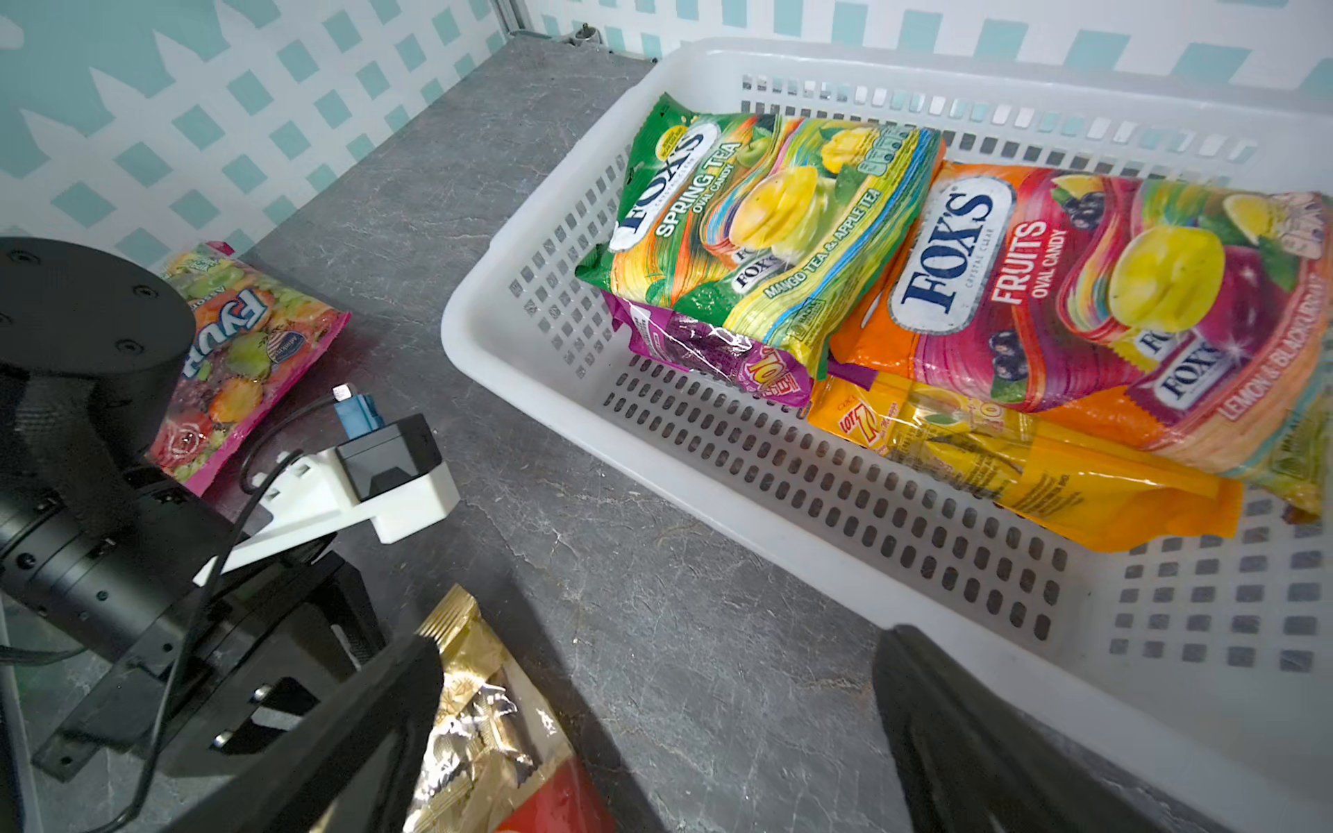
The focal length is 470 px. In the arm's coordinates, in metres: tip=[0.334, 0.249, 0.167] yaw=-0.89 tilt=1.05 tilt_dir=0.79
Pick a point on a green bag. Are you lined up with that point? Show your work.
Green bag: pixel (758, 216)
Spot straight below the gripper: (718, 707)
Offset right in the picture ≈ 0.041 m
Offset up in the picture ≈ 0.197 m
Picture right, in the arm's axes = (cos(yaw), sin(yaw)) = (cos(-0.89), sin(-0.89)) = (0.629, -0.777)
Picture up, in the arm's axes = (-sin(yaw), cos(yaw)) = (0.777, 0.629)
Move = offset right × picture right + offset up × picture up = 0.041 × (0.629, -0.777) + 0.197 × (0.777, 0.629) = (0.179, 0.092) m
Target = tip + move = (0.334, 0.249) + (0.179, 0.092) = (0.513, 0.341) m
Distance to move = √(0.179² + 0.092²) = 0.201 m
Lined up (within 0.02 m)? 0.201 ≥ 0.02, so no
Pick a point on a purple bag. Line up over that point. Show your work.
Purple bag: pixel (706, 352)
Spot straight below the gripper: (718, 707)
Offset right in the picture ≈ 0.008 m (measured parallel to the ground, though from here the point appears left of the landing spot)
Offset up in the picture ≈ 0.156 m
Picture right, in the arm's axes = (cos(yaw), sin(yaw)) = (cos(-0.89), sin(-0.89)) = (0.629, -0.777)
Picture up, in the arm's axes = (-sin(yaw), cos(yaw)) = (0.777, 0.629)
Move = offset right × picture right + offset up × picture up = 0.008 × (0.629, -0.777) + 0.156 × (0.777, 0.629) = (0.126, 0.092) m
Target = tip + move = (0.334, 0.249) + (0.126, 0.092) = (0.460, 0.341) m
Distance to move = √(0.126² + 0.092²) = 0.156 m
Lined up to begin with (within 0.02 m)? 0.156 ≥ 0.02, so no
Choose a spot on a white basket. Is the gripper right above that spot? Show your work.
White basket: pixel (505, 390)
Spot straight below the gripper: (718, 707)
Offset right in the picture ≈ -0.079 m
Offset up in the picture ≈ 0.109 m
Picture right, in the arm's axes = (cos(yaw), sin(yaw)) = (cos(-0.89), sin(-0.89)) = (0.629, -0.777)
Picture up, in the arm's axes = (-sin(yaw), cos(yaw)) = (0.777, 0.629)
Move = offset right × picture right + offset up × picture up = -0.079 × (0.629, -0.777) + 0.109 × (0.777, 0.629) = (0.035, 0.130) m
Target = tip + move = (0.334, 0.249) + (0.035, 0.130) = (0.369, 0.379) m
Distance to move = √(0.035² + 0.130²) = 0.135 m
Lined up (within 0.02 m)? 0.135 ≥ 0.02, so no
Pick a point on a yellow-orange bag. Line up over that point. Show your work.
Yellow-orange bag: pixel (1011, 456)
Spot straight below the gripper: (718, 707)
Offset right in the picture ≈ 0.137 m
Offset up in the picture ≈ 0.086 m
Picture right, in the arm's axes = (cos(yaw), sin(yaw)) = (cos(-0.89), sin(-0.89)) = (0.629, -0.777)
Picture up, in the arm's axes = (-sin(yaw), cos(yaw)) = (0.777, 0.629)
Move = offset right × picture right + offset up × picture up = 0.137 × (0.629, -0.777) + 0.086 × (0.777, 0.629) = (0.153, -0.052) m
Target = tip + move = (0.334, 0.249) + (0.153, -0.052) = (0.487, 0.197) m
Distance to move = √(0.153² + (-0.052)²) = 0.162 m
Lined up to begin with (within 0.02 m)? 0.162 ≥ 0.02, so no
